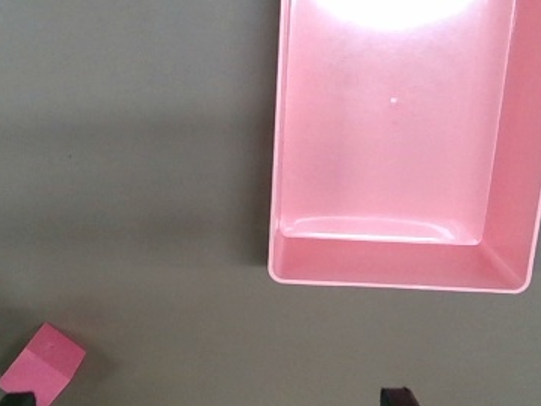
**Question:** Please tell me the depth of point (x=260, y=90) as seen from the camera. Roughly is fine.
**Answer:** 60 cm

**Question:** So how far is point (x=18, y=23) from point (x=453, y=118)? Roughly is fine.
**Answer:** 46 cm

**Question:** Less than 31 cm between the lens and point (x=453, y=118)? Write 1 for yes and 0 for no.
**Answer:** 0

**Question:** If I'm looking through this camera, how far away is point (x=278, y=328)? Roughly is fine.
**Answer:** 67 cm

